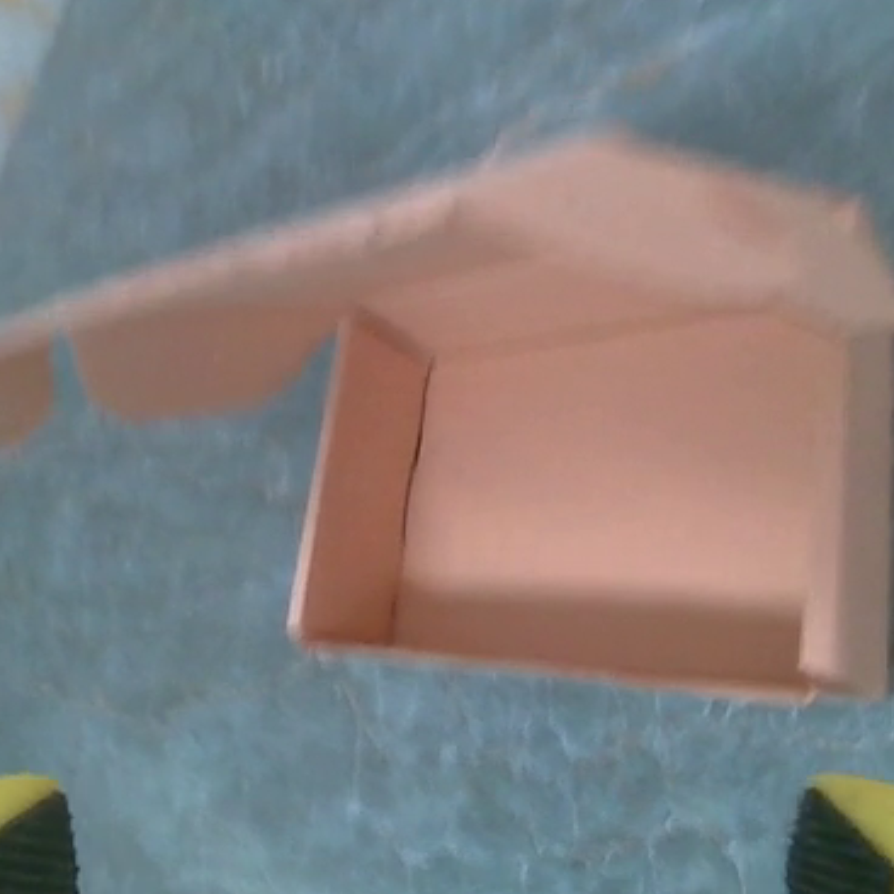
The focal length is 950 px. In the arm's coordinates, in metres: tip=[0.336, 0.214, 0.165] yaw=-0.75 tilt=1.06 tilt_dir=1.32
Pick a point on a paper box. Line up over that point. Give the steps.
Paper box: at (608, 431)
Where the gripper would land: (884, 849)
Error right in the picture ~ -0.053 m
Error up in the picture ~ 0.111 m
Picture right, in the arm's axes = (cos(yaw), sin(yaw)) = (cos(-0.75), sin(-0.75)) = (0.732, -0.682)
Picture up, in the arm's axes = (-sin(yaw), cos(yaw)) = (0.682, 0.732)
Move = error right * picture right + error up * picture up = -0.053 * (0.732, -0.682) + 0.111 * (0.682, 0.732) = (0.037, 0.117) m
Target = tip + move = (0.336, 0.214) + (0.037, 0.117) = (0.373, 0.331) m
Distance to move = sqrt(0.037**2 + 0.117**2) = 0.123 m
Lined up before the move (within 0.02 m)? 0.123 >= 0.02, so no
